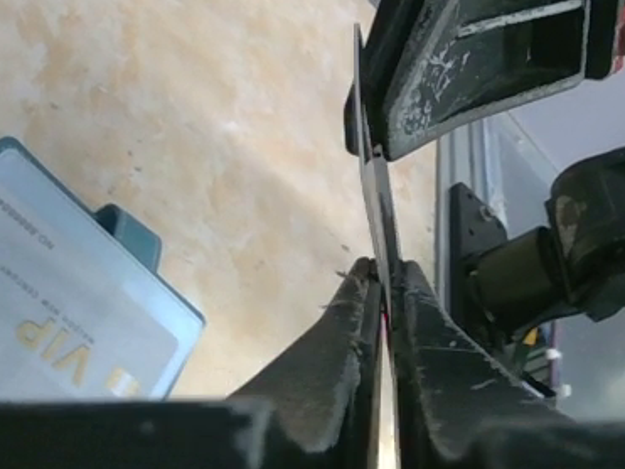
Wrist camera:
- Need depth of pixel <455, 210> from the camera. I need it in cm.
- Roughly 54.7 cm from the viewpoint.
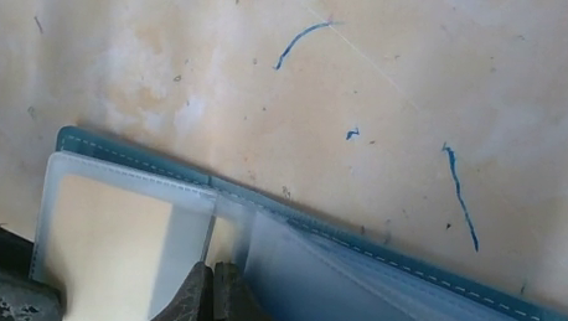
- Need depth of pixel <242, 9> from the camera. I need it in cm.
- Roughly 14.9 cm from the viewpoint.
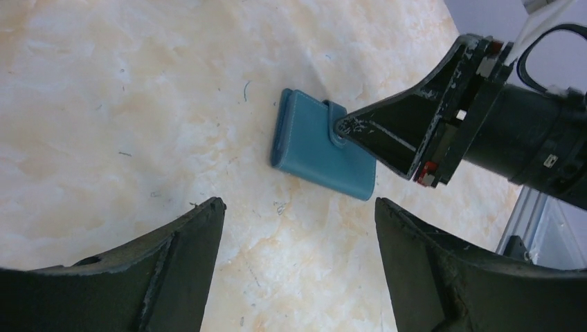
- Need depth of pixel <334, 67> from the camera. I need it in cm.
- Roughly 31.0 cm from the viewpoint.
